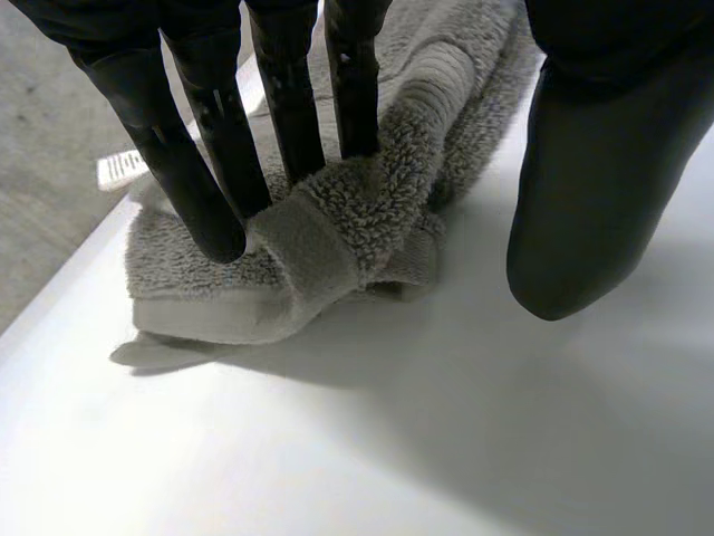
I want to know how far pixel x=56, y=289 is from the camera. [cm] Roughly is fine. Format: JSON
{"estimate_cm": 56}
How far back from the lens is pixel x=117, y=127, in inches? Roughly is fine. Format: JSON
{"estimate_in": 25}
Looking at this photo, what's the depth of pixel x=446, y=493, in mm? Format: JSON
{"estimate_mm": 241}
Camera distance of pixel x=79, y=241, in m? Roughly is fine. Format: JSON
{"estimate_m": 0.61}
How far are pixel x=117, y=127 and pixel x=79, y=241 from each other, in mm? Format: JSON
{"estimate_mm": 177}
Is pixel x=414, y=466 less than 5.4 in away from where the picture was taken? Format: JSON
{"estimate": false}
